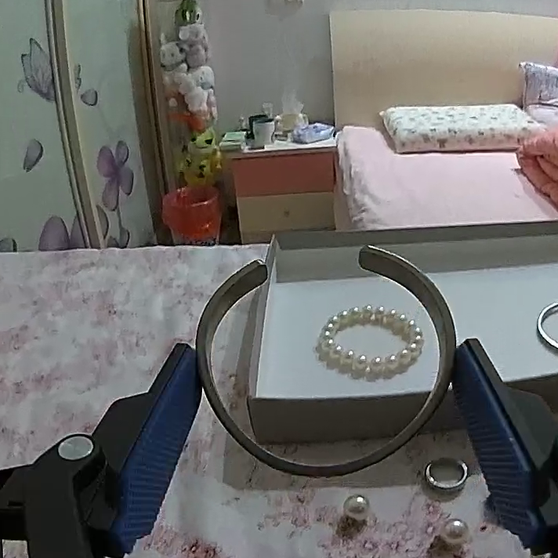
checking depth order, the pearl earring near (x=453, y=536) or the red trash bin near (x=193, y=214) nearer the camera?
The pearl earring
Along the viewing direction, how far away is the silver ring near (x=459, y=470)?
~0.216 meters
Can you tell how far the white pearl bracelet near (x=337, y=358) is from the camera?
~0.307 meters
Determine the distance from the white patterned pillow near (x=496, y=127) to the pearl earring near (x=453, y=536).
~1.880 meters
